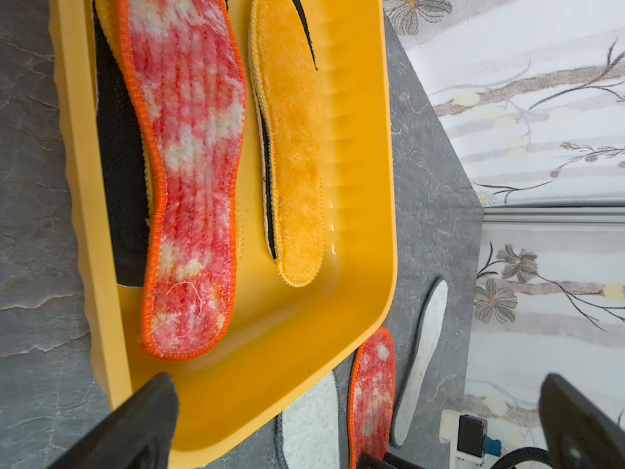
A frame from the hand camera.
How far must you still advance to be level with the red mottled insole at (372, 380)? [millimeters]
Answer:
217 millimeters.
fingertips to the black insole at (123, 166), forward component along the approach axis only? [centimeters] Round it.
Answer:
About 12 centimeters, forward only.
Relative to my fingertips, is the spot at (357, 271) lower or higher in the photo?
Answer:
In the photo, the spot at (357, 271) appears higher than the fingertips.
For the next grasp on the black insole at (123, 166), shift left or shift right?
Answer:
It's left for the black insole at (123, 166).
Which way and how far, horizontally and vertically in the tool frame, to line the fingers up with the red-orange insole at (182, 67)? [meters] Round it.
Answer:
In the gripper frame, pointing the fingers straight at the red-orange insole at (182, 67) calls for a shift of 0.10 meters left and 0.06 meters up.
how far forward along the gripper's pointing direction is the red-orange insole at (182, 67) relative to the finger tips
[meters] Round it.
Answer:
The red-orange insole at (182, 67) is 0.15 meters ahead.
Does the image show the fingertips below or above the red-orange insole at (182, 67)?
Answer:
In the image, the fingertips are below the red-orange insole at (182, 67).
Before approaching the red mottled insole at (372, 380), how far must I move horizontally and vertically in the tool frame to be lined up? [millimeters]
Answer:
In gripper coordinates, pointing the fingers straight at the red mottled insole at (372, 380) calls for a shift of 12 millimeters right and 284 millimeters down.
